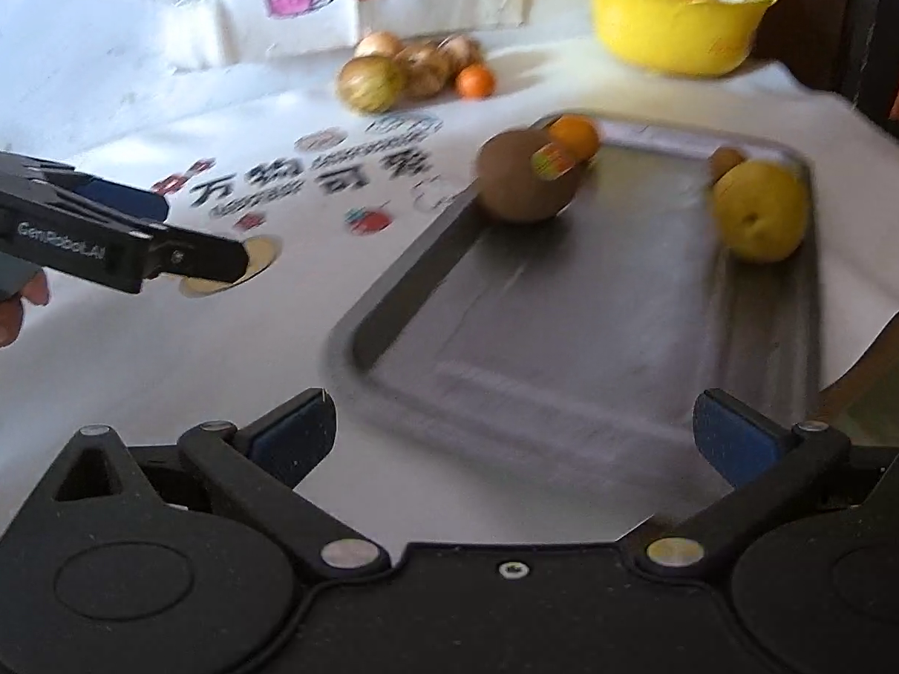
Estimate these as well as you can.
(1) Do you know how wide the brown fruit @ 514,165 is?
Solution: Around 5.7 centimeters across.
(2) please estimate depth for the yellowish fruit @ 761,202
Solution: 26.0 centimeters, roughly.
